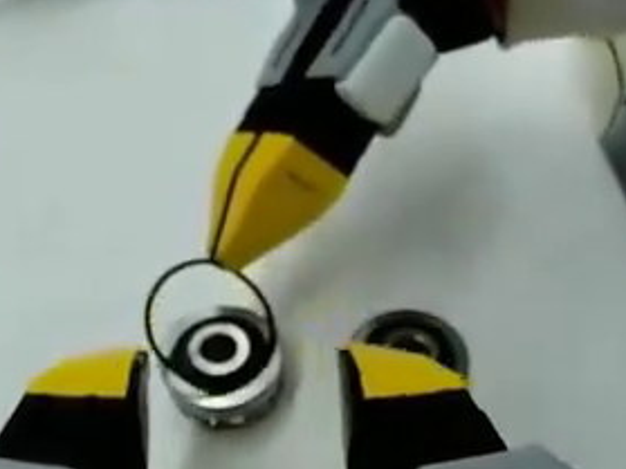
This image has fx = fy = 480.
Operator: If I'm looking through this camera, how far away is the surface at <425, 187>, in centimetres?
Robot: 24.4
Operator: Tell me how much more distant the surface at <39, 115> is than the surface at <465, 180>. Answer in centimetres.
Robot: 5.6
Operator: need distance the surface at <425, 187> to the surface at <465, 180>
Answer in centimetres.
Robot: 2.4
